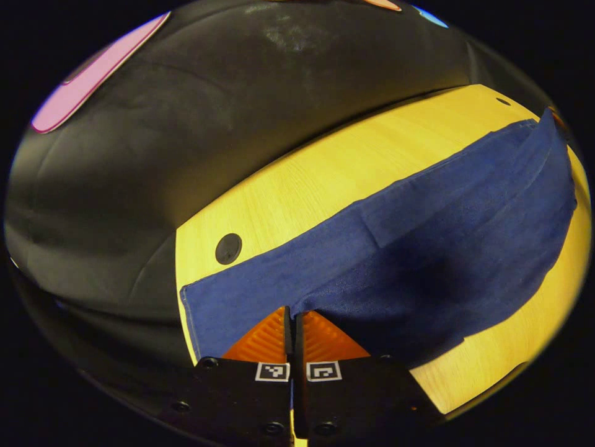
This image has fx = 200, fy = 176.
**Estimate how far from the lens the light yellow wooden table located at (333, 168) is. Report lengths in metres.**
0.300m.

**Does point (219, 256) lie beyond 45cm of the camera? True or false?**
False.

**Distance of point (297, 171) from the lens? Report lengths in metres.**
0.328m.

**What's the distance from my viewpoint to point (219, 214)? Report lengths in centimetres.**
35.1cm.

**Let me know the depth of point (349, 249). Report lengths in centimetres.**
20.7cm.

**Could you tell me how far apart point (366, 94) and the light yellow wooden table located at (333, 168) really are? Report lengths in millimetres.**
190mm.

